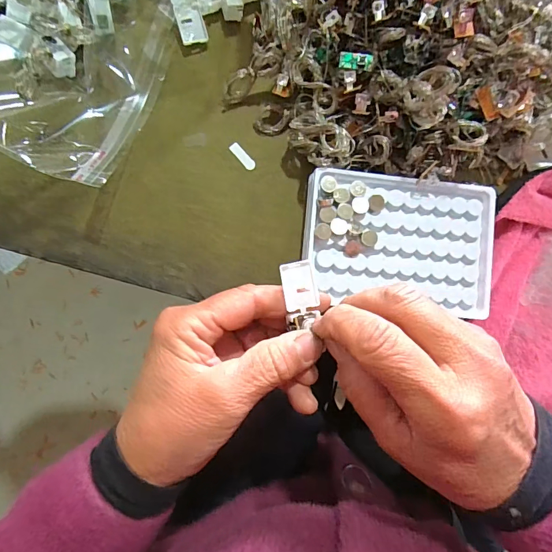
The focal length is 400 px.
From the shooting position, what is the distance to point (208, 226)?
29.1 centimetres

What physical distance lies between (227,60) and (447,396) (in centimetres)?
27.7

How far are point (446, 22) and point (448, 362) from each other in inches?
8.05

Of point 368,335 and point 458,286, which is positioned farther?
point 458,286

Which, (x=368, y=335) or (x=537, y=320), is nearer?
(x=368, y=335)

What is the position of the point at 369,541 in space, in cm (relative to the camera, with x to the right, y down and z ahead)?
(5.1, 14.7, 21.8)

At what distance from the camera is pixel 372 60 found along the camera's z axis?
0.833ft

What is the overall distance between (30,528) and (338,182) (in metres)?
0.266

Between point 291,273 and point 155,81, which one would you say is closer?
point 291,273

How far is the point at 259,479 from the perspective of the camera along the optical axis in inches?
13.70

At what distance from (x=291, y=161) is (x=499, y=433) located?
0.219 meters

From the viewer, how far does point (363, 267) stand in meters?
0.272

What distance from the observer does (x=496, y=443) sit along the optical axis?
16.9 cm

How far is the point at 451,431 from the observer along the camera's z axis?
163 mm

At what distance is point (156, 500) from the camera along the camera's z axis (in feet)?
0.700

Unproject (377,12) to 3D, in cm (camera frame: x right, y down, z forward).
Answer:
(6.2, -16.2, 24.3)

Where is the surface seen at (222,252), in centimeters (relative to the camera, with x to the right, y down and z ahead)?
(-4.0, -1.8, 29.0)

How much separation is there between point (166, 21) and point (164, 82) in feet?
0.135

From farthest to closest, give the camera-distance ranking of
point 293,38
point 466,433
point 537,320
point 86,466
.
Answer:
point 537,320, point 293,38, point 86,466, point 466,433

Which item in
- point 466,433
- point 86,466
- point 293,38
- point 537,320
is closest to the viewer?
point 466,433

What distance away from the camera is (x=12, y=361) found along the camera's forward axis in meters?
0.947

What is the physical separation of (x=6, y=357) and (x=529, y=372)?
1063 mm

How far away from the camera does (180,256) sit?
0.290 meters
